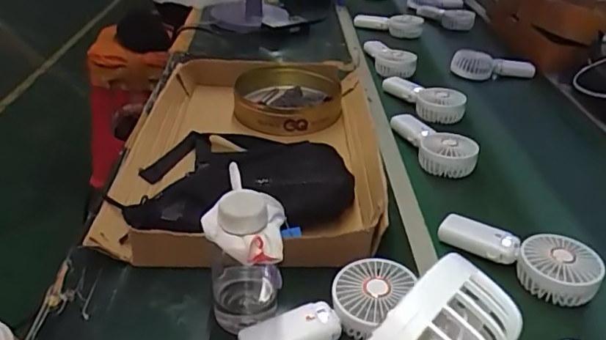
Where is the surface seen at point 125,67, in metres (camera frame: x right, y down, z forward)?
(-0.494, -0.284, 1.443)

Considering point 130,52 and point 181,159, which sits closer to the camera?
point 181,159

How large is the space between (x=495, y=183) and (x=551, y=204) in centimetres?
8.7

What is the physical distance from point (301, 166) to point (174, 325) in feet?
0.860

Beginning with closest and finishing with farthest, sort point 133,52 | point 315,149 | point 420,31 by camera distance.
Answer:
1. point 315,149
2. point 420,31
3. point 133,52

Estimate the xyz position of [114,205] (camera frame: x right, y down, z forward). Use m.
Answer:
(-0.228, 0.043, 0.627)

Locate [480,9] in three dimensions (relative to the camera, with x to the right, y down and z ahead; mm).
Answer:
(478, -432, 1400)

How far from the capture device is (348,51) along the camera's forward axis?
1162 millimetres

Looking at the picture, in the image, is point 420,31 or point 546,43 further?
point 420,31

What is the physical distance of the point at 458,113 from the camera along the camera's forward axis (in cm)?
90.2

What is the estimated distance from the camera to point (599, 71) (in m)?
1.007

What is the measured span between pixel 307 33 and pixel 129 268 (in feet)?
2.516

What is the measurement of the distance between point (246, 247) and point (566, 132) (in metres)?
0.710

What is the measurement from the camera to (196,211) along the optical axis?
60.4 cm

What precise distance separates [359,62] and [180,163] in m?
0.504

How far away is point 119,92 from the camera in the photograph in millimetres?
1508

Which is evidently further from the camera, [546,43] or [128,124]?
[128,124]

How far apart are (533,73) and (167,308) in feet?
3.069

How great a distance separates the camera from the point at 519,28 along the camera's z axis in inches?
49.49

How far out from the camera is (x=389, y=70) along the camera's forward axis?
1.062 metres

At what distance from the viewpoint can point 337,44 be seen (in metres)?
1.185

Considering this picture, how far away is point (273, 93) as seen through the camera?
0.945m

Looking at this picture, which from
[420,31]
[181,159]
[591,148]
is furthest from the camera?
[420,31]
